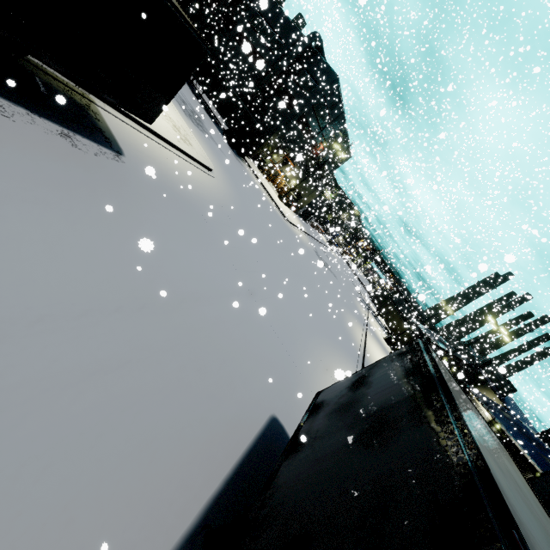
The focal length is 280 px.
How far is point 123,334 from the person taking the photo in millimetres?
5012

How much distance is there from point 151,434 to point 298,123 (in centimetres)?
4211

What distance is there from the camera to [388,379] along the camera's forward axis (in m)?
4.87

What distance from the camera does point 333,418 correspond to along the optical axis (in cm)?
477

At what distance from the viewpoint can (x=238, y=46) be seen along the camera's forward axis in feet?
129

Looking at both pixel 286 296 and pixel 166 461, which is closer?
pixel 166 461

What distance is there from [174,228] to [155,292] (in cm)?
327

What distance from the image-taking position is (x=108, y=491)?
3469 millimetres

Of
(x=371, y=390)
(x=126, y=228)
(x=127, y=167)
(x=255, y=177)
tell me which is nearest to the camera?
(x=371, y=390)

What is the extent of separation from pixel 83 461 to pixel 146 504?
1.05 m

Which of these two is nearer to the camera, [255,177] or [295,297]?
[295,297]

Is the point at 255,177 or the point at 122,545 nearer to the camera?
the point at 122,545

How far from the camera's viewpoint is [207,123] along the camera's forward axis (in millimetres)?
27938

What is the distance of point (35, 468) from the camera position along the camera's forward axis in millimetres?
3068

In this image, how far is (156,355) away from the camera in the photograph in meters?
5.35

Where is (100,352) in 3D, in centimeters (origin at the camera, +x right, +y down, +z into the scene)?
(-283, 126, 447)

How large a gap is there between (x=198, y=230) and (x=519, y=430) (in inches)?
1523

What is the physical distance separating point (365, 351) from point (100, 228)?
21.1m

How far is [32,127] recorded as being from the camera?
6.33 metres

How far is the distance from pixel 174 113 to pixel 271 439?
1901cm

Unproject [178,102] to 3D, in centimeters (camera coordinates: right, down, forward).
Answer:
(-774, -1379, 2202)

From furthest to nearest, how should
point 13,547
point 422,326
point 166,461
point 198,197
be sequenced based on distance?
point 422,326, point 198,197, point 166,461, point 13,547

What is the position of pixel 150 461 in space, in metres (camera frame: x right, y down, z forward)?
(-1.85, 2.78, 4.09)
